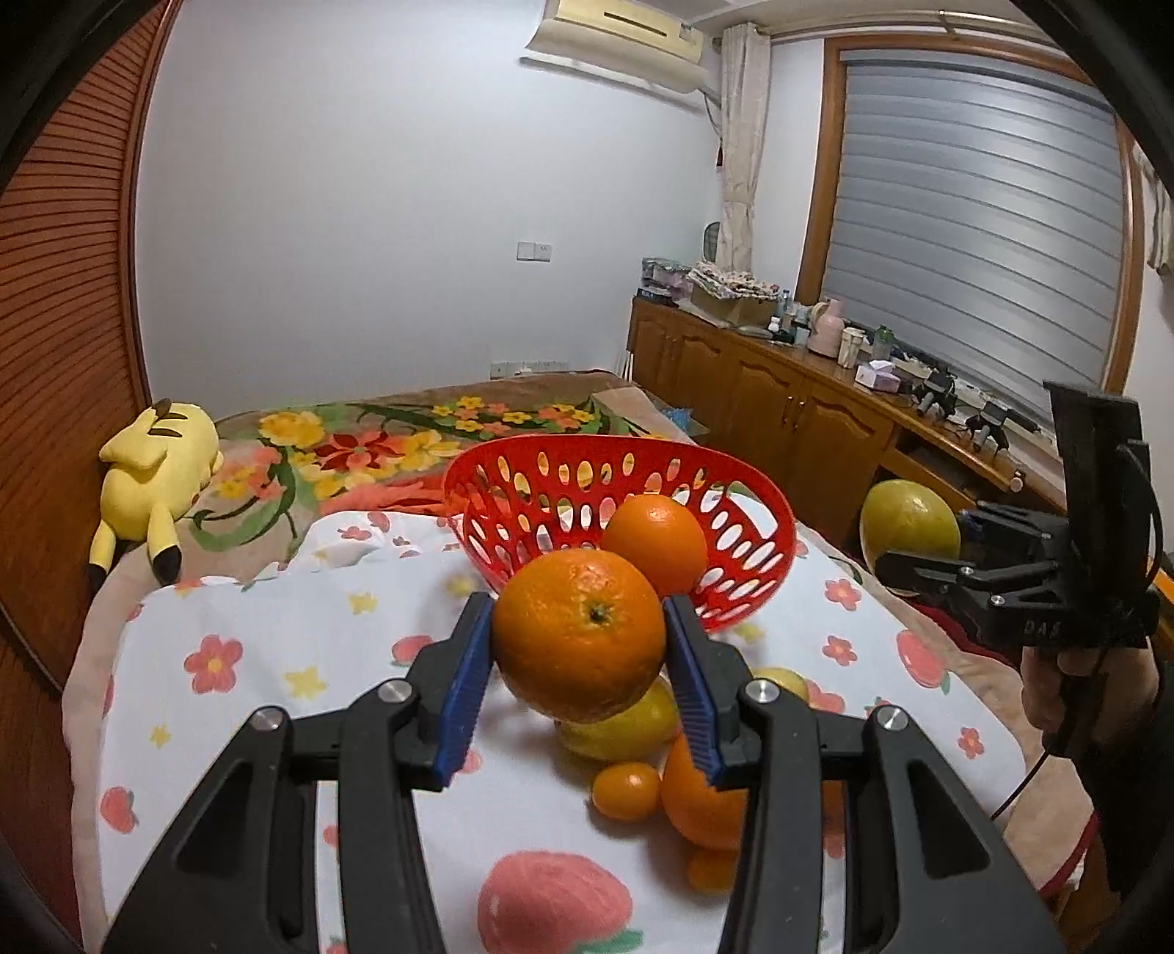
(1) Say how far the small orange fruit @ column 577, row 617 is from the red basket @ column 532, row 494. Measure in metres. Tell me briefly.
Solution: Close to 0.287 meters.
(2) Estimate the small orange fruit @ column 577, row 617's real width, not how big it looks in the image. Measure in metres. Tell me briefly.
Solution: About 0.042 meters.
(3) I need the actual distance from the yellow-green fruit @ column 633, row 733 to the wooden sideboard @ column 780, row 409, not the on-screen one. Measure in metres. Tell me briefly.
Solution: roughly 1.562 meters
